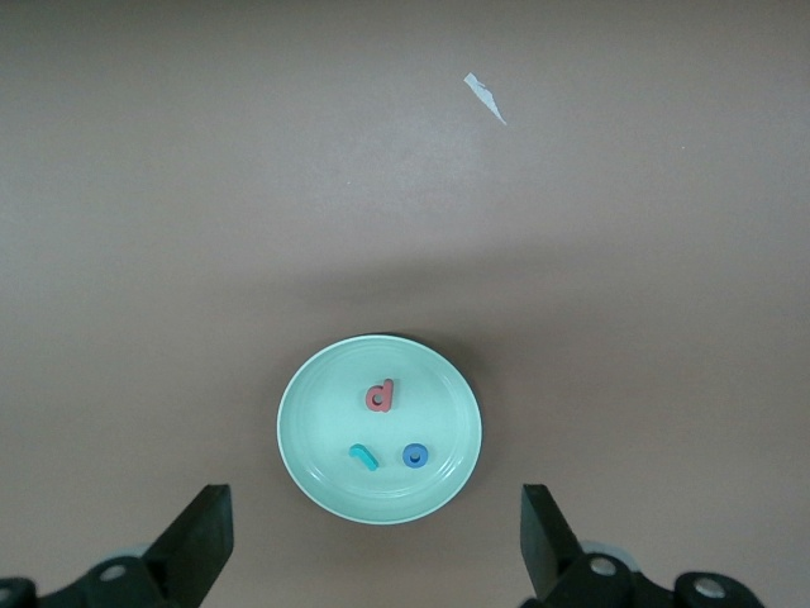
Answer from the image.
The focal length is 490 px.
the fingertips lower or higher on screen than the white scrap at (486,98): lower
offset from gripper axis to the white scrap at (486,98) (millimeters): right by 79 / up by 226
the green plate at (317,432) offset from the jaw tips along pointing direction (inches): 12.9
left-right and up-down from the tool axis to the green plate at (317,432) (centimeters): left by 8.4 / down by 9.2
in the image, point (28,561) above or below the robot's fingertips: below
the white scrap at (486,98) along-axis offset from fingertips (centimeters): 29.2
